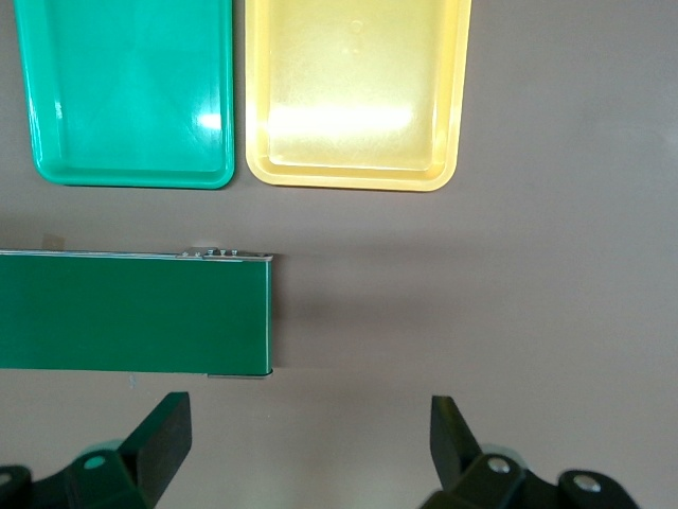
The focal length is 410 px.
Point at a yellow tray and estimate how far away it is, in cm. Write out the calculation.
Pixel: (356, 80)
Endpoints: (247, 95), (461, 95)
Apparent size = 461 - 247 = 214 px
Actual size ≈ 26.6 cm
Distance from the camera = focal length * actual size / apparent size = 410 * 26.6 / 214 = 51.0 cm
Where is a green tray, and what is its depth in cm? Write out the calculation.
Pixel: (128, 79)
Endpoints: (25, 94), (231, 94)
Apparent size = 231 - 25 = 206 px
Actual size ≈ 25.0 cm
Distance from the camera = focal length * actual size / apparent size = 410 * 25.0 / 206 = 49.8 cm
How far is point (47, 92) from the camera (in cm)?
51.2
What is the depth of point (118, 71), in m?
0.515
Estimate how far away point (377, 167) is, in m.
0.544
